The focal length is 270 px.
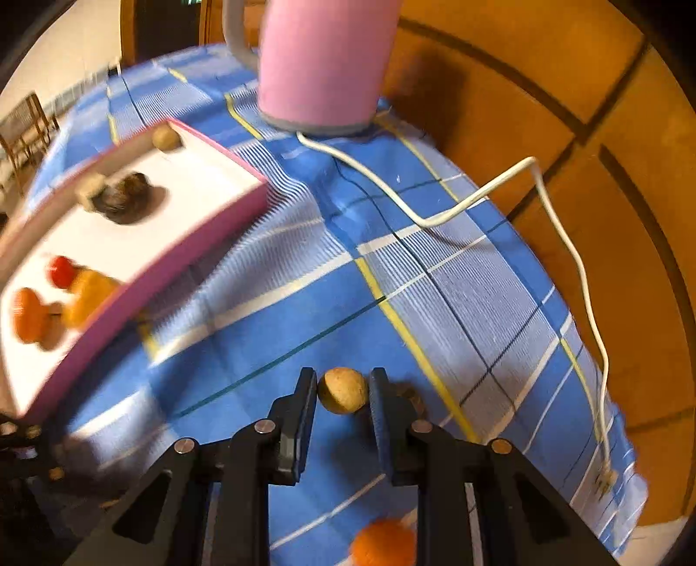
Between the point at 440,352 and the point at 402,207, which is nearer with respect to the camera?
the point at 440,352

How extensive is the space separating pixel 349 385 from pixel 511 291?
0.200 meters

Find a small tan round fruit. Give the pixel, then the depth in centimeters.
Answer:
(343, 389), 11.5 centimeters

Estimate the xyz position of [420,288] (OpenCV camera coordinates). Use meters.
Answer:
(0.060, -0.011, 0.197)

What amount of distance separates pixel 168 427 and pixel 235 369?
0.054 metres

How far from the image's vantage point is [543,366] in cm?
19.7

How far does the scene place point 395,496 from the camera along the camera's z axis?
5.33 inches

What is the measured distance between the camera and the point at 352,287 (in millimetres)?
183

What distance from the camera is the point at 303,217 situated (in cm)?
18.6

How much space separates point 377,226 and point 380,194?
0.133 feet

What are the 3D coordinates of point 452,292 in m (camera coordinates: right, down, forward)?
(0.089, -0.009, 0.205)

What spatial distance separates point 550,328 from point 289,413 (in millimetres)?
269

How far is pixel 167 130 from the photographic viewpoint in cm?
19.1

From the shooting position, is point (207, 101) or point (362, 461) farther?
point (207, 101)

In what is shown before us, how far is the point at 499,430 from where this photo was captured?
16.5 centimetres

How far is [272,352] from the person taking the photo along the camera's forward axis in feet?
0.504

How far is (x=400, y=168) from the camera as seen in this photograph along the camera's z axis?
25.3 cm

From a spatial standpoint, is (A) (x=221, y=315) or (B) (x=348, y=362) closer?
(A) (x=221, y=315)
